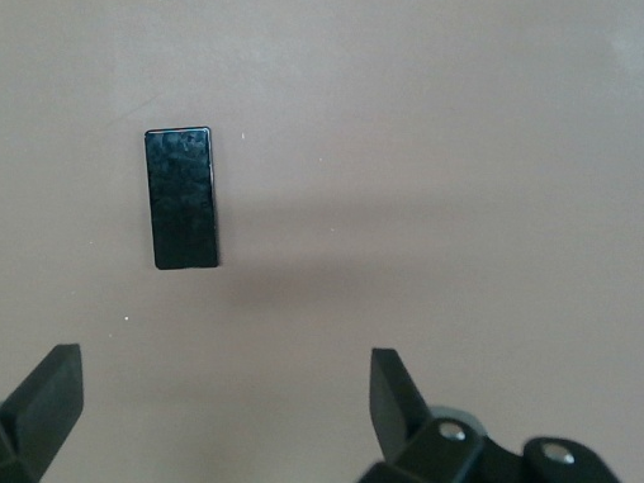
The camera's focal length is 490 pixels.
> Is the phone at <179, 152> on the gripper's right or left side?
Left!
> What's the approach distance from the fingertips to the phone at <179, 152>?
Around 384 mm forward.
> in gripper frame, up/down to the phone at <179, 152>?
Go 46 mm up.
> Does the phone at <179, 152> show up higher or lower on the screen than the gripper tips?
In the picture, the phone at <179, 152> appears higher than the gripper tips.
